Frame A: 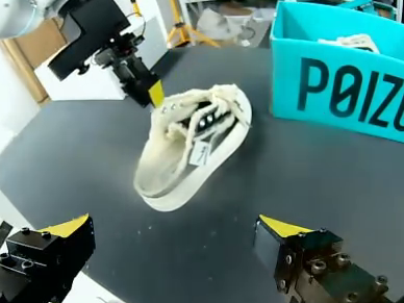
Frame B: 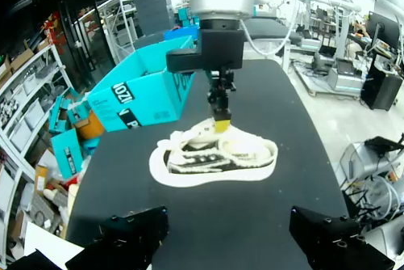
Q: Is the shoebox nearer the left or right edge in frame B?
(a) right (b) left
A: b
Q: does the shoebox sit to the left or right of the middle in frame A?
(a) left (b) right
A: b
